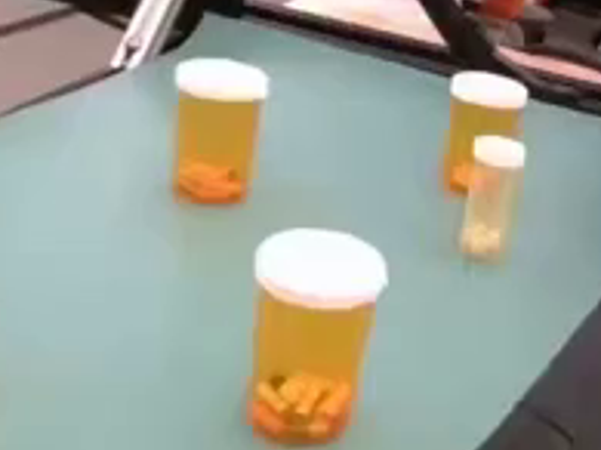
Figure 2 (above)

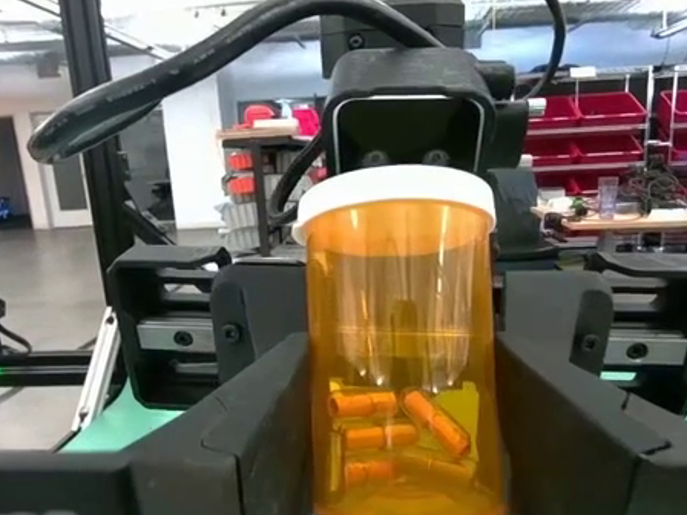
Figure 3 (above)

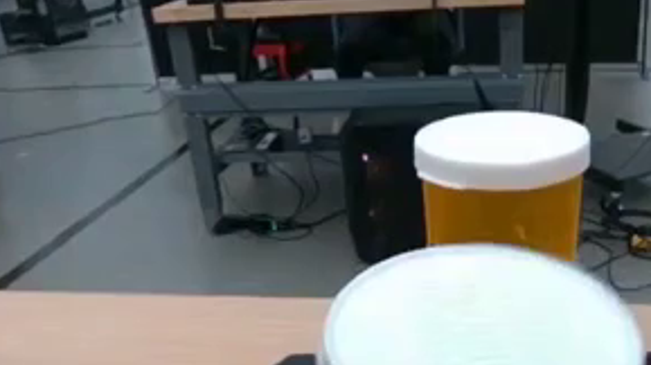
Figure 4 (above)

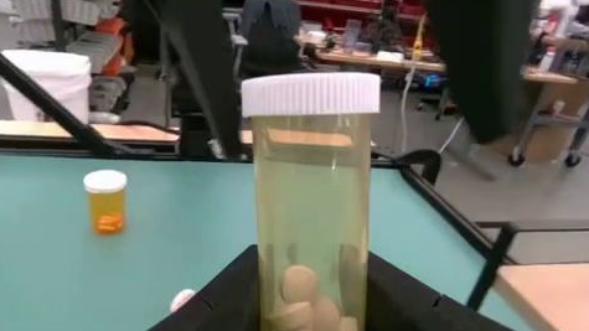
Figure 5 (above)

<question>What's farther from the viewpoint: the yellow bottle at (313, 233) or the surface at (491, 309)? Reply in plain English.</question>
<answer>The surface at (491, 309).</answer>
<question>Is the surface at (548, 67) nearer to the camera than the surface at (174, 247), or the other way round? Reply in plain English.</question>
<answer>Looks like the surface at (174, 247).</answer>
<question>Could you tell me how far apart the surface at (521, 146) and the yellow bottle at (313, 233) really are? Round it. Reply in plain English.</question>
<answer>My estimate is 384 centimetres.</answer>
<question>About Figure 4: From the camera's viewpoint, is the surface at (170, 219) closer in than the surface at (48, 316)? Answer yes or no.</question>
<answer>no</answer>
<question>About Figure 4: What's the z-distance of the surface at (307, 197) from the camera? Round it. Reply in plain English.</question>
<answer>Maybe 293 centimetres.</answer>
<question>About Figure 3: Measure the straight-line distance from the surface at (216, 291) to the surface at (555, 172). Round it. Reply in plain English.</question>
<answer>Roughly 431 centimetres in a straight line.</answer>
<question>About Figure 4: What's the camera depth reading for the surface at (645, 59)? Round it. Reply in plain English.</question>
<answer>The camera is 441 centimetres from the surface at (645, 59).</answer>
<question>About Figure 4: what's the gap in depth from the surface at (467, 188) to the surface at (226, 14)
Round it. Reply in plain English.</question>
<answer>Around 220 centimetres, I think.</answer>
